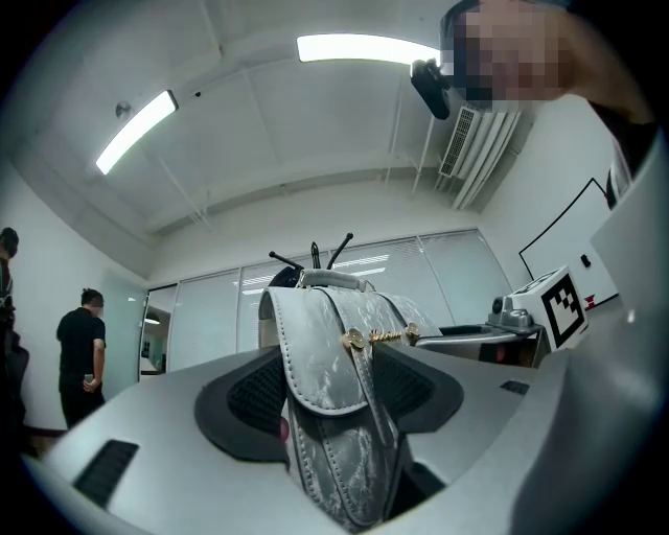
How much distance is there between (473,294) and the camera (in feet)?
4.98

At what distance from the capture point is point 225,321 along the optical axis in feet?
5.38

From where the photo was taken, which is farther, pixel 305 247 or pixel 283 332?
pixel 305 247

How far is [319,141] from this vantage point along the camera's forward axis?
67.86 inches

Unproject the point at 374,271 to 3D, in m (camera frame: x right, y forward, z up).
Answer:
(0.455, 1.731, -0.035)

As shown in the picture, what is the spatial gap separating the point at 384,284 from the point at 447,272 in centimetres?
83.6

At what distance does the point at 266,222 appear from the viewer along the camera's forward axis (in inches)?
87.54

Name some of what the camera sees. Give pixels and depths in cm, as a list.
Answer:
- bag (325, 356): 8.4 cm

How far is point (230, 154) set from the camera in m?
1.59

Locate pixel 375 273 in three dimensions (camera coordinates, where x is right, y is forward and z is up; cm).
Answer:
(46.4, 172.0, -5.8)

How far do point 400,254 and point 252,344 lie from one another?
197.0 cm

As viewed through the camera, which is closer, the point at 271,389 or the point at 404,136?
the point at 271,389

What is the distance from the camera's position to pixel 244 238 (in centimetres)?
213.6

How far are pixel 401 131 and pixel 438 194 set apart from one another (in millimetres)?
1219

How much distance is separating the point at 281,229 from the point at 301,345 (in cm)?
225.5

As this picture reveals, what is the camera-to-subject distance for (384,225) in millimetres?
2026

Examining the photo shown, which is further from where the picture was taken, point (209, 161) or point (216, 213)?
point (216, 213)

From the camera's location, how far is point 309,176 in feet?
6.85
